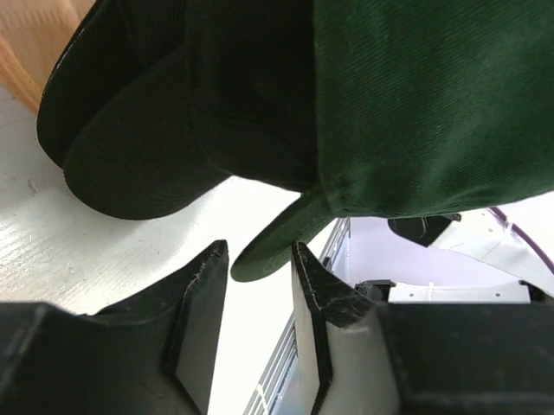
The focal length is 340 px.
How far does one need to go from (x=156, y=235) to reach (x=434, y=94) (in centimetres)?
21.3

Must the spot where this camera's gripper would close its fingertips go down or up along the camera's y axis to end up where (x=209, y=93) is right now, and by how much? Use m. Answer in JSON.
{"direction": "up", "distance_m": 0.051}

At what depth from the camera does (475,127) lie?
8.9cm

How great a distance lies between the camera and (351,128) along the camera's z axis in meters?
0.089

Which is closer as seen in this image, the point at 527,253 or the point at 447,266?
the point at 527,253

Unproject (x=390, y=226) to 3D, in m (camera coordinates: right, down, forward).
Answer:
(0.150, 0.019, 0.424)

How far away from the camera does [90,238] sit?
0.197 meters

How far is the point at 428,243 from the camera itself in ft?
1.366

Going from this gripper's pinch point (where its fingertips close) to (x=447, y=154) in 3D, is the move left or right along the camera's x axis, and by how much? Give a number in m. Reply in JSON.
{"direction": "right", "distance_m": 0.055}

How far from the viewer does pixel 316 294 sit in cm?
8.7

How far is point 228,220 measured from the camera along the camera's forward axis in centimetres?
34.0

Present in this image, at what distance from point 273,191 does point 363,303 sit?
357 millimetres

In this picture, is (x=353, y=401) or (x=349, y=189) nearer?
(x=353, y=401)

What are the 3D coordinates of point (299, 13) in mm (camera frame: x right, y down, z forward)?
(7, -46, 79)

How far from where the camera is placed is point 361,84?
0.261 feet

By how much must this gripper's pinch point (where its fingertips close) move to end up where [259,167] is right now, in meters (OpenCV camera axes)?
(0.001, -0.032, -0.032)

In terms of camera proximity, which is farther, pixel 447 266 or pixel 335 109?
pixel 447 266

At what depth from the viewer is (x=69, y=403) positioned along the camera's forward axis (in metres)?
0.044

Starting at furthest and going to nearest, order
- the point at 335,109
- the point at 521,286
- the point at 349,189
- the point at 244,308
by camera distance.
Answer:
the point at 521,286 > the point at 244,308 > the point at 349,189 > the point at 335,109

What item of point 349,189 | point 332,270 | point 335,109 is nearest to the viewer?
point 335,109

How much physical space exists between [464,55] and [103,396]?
0.307 ft

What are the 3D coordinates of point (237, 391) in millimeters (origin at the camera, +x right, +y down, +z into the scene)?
(-38, 210, 392)

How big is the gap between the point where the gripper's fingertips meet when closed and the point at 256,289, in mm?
278

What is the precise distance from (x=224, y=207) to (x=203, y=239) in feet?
0.142

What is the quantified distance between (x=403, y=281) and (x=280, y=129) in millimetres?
917

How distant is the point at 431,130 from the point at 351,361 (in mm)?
63

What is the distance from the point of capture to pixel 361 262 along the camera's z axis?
945 millimetres
